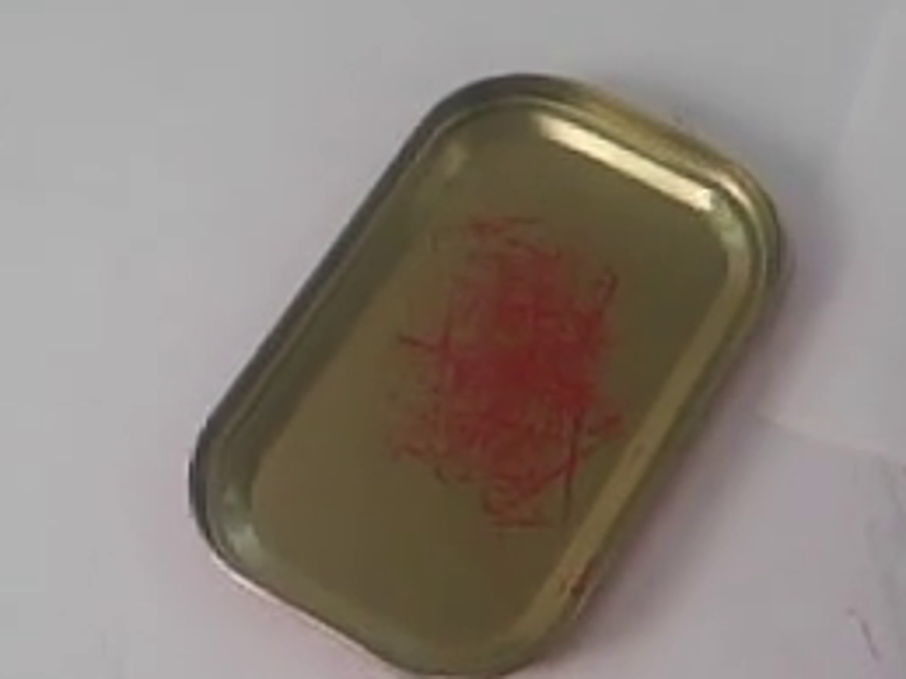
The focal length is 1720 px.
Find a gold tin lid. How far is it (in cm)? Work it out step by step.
Pixel: (428, 467)
Opposite edges: (323, 266), (663, 482)
Apparent size = √((663 − 323)² + (482 − 266)²) = 403 px
Physical size ≈ 8.6 cm
Depth = focal length × physical size / apparent size = 1720 × 8.6 / 403 = 36.7 cm
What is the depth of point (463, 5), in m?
0.400
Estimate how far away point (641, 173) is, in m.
0.377
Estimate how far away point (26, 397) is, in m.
0.357
